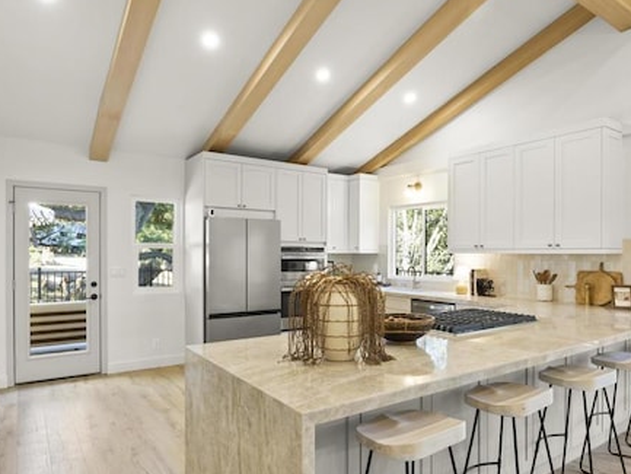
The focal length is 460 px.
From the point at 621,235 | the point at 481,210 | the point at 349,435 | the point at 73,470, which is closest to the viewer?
the point at 349,435

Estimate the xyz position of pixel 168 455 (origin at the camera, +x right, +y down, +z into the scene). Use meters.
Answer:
(-0.99, 1.47, 3.04)

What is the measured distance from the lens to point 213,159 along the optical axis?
518cm

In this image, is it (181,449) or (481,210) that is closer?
(181,449)

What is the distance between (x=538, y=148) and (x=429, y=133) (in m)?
1.64

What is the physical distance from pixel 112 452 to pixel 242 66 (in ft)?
10.8

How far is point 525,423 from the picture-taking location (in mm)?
2620

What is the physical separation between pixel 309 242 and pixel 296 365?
4.06 m

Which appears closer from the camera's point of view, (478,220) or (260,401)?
(260,401)

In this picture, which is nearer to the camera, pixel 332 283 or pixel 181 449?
pixel 332 283

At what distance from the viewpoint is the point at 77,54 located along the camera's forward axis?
148 inches

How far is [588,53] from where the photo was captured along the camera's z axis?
4.27 meters

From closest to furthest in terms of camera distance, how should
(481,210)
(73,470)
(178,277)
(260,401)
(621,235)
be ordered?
(260,401) → (73,470) → (621,235) → (481,210) → (178,277)

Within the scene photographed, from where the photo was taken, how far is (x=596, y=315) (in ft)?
11.3

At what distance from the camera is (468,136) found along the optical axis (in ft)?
17.5

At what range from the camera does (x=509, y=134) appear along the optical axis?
4882mm

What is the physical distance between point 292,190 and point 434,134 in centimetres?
186

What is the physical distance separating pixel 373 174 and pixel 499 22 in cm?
258

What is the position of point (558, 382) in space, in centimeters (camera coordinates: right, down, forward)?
(124, 75, 235)

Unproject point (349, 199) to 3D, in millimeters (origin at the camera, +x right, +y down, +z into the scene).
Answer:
(460, -517, 6418)

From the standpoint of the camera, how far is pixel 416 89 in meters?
4.98

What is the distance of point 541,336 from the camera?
2.47 metres

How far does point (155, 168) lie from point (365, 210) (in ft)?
8.97
